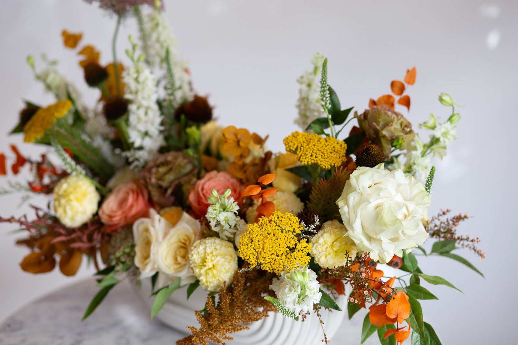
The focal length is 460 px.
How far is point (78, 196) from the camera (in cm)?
64.4
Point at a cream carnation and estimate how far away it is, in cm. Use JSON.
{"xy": [384, 211], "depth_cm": 42.6}
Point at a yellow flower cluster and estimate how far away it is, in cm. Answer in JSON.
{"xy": [275, 243], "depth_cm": 45.5}
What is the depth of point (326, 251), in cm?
46.7
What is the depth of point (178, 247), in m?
0.564
